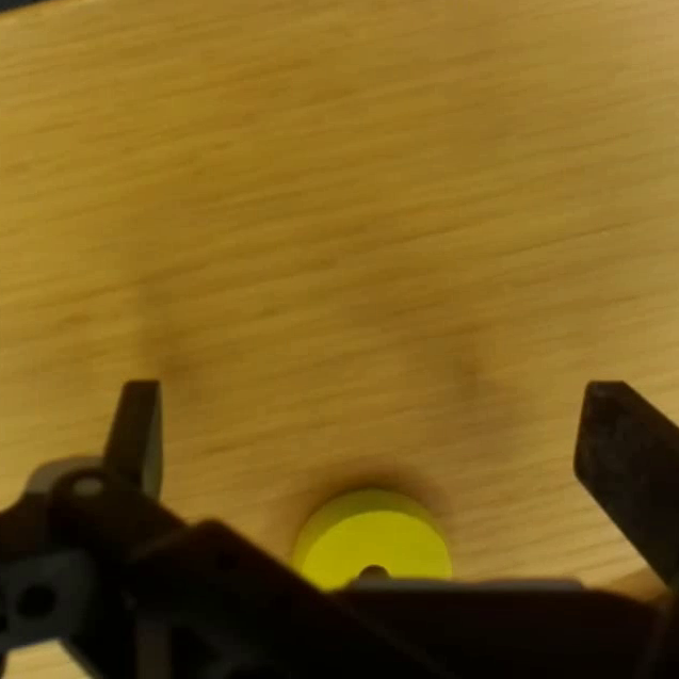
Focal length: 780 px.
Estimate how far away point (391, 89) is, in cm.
16.2
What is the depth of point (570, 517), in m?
0.189
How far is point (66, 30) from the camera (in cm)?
15.5
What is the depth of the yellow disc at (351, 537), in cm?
17.5
